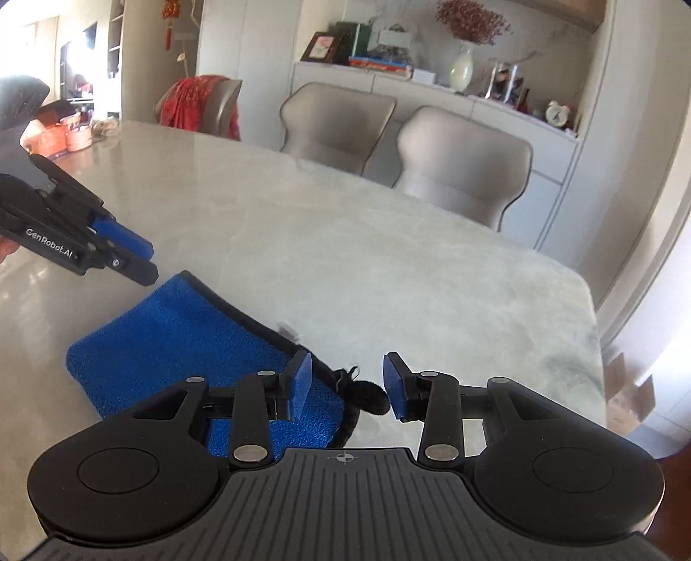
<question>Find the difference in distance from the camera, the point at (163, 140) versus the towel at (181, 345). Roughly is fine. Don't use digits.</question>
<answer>forty-five centimetres</answer>
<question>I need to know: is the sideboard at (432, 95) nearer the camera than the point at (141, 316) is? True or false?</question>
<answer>false</answer>
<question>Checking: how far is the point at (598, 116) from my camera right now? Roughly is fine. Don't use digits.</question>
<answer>seventy-six centimetres</answer>
